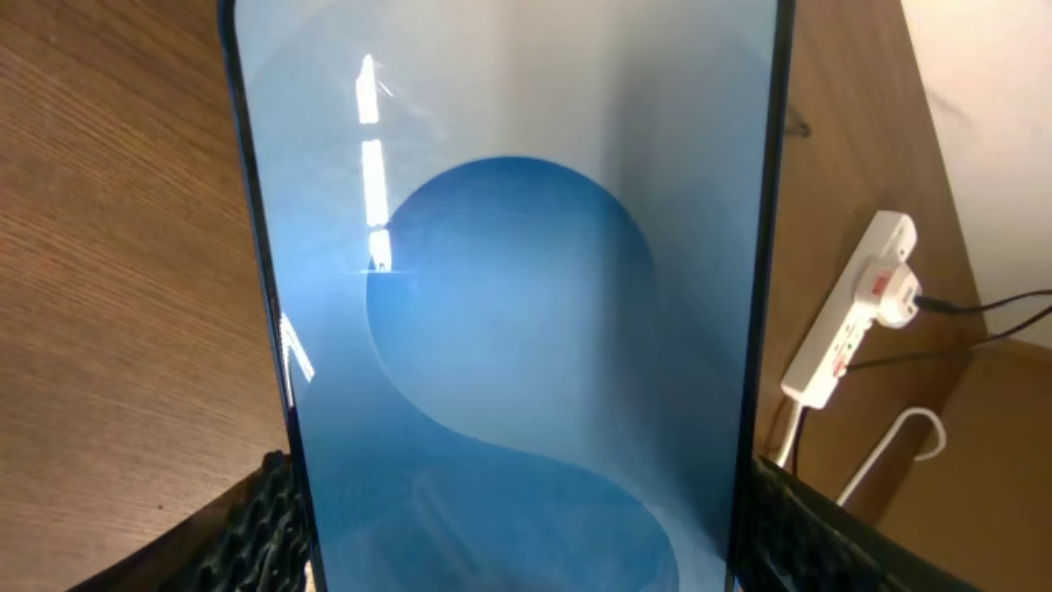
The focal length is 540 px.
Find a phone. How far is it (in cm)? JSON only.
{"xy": [510, 150], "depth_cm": 7.4}
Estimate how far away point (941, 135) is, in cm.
55.2
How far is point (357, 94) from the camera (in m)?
0.072
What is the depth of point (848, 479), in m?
0.688
